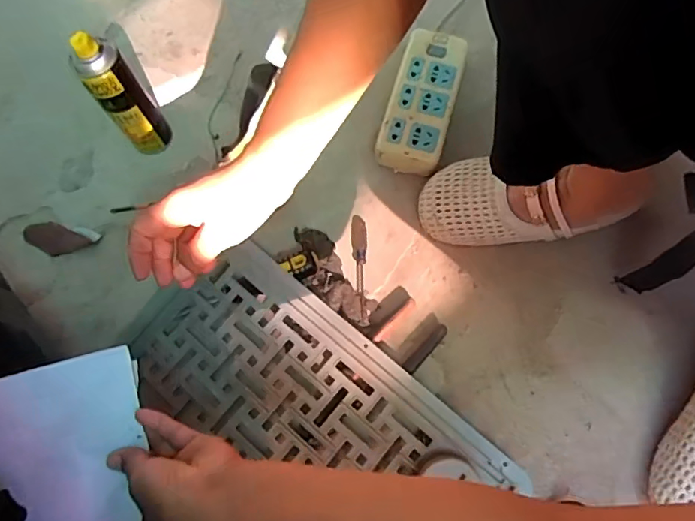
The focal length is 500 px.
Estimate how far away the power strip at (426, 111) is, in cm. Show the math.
Opposite edges: (440, 32), (401, 173)
True span ≈ 18.0 cm
Span in the image = √((440 − 401)² + (173 − 32)²) = 146 px
Depth = focal length × true span ÷ span in the image = 500 × 18.0 ÷ 146 = 61.6 cm
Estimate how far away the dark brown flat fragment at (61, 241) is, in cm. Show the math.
Opposite edges: (24, 228), (96, 243)
True span ≈ 8.9 cm
Span in the image = √((96 − 24)² + (243 − 228)²) = 74 px
Depth = focal length × true span ÷ span in the image = 500 × 8.9 ÷ 74 = 60.1 cm
